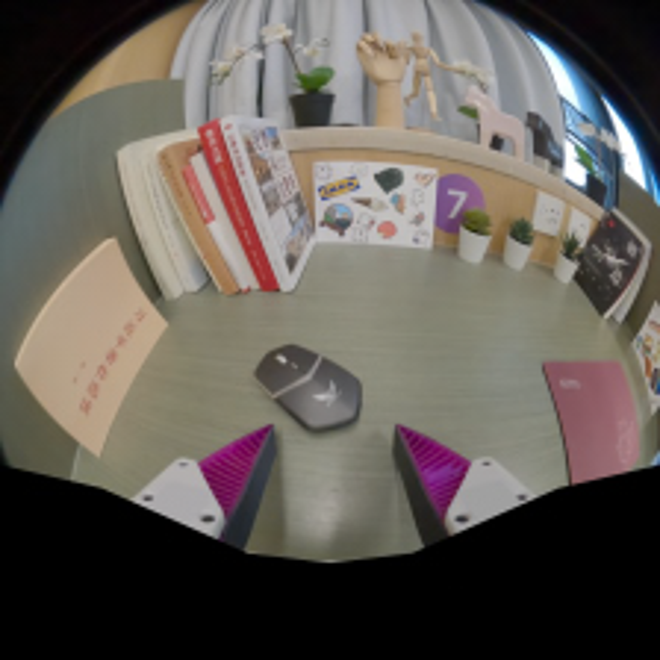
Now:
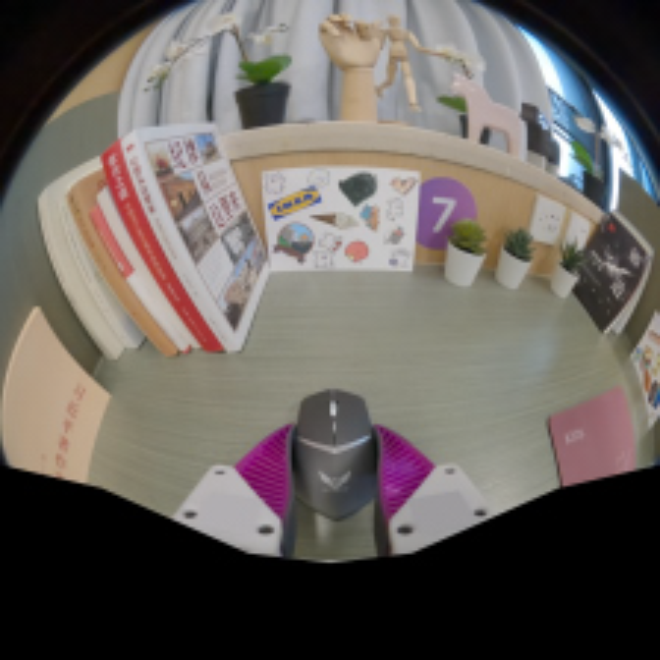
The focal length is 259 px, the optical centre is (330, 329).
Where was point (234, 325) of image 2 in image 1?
[290, 270]
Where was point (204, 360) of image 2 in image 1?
[261, 298]
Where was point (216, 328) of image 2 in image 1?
[277, 269]
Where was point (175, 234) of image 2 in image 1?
[257, 193]
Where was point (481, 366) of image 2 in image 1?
[483, 316]
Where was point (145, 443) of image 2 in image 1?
[201, 355]
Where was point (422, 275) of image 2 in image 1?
[439, 253]
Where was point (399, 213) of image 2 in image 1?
[421, 201]
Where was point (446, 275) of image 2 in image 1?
[459, 254]
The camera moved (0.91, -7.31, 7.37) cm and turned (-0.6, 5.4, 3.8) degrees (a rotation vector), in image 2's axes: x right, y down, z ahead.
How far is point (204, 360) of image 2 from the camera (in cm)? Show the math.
Match in image 1: (261, 298)
Lens distortion: too large to triangulate
Depth ≈ 25.8 cm
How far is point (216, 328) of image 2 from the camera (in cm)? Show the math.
Match in image 1: (277, 269)
Lens distortion: too large to triangulate
Depth ≈ 23.6 cm
